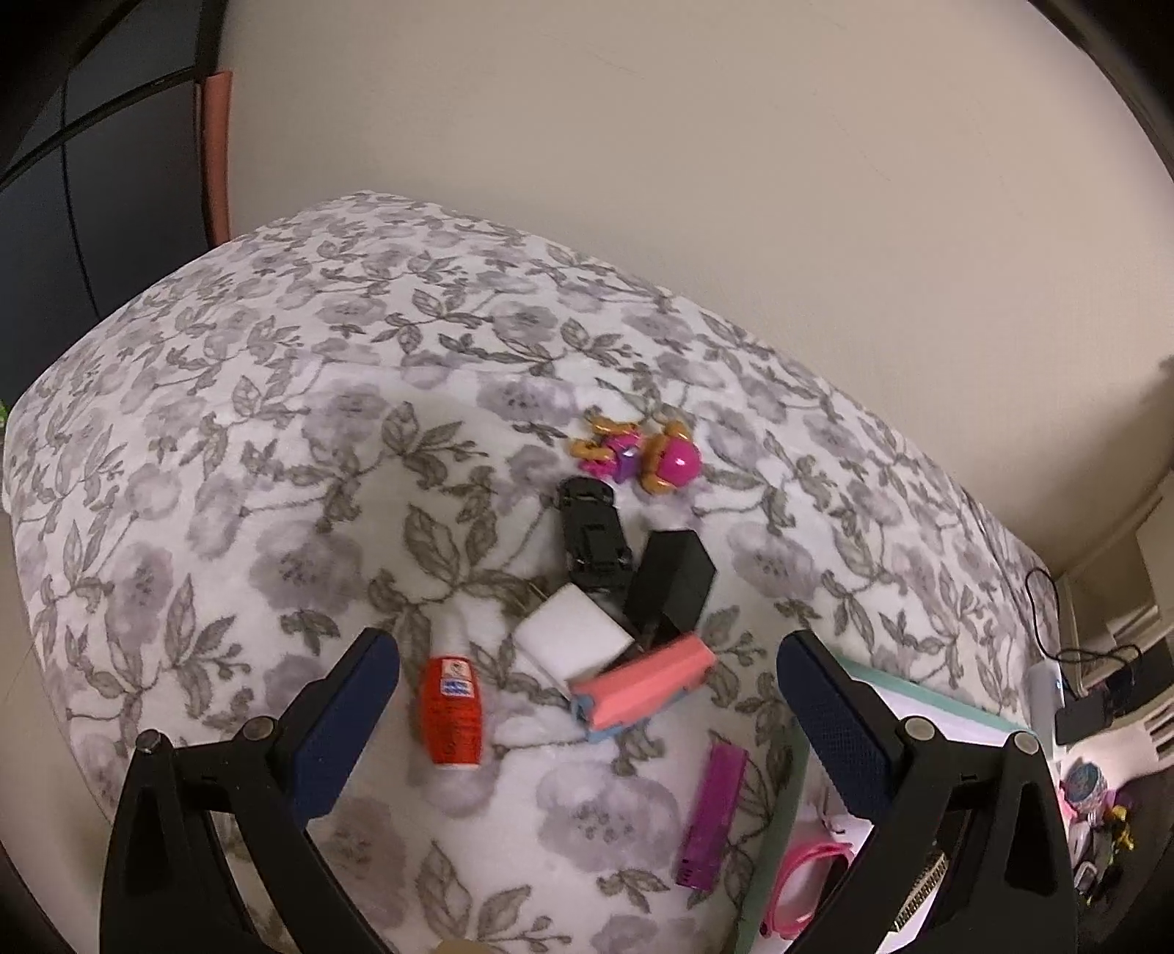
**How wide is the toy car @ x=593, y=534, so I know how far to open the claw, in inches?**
1.3 inches

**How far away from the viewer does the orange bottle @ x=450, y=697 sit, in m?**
About 0.183 meters.

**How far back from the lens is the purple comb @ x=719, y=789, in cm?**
19.0 centimeters from the camera.

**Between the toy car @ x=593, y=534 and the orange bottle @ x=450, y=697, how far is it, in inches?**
roughly 4.4 inches

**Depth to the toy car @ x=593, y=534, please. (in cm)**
I'd estimate 24.3 centimeters.

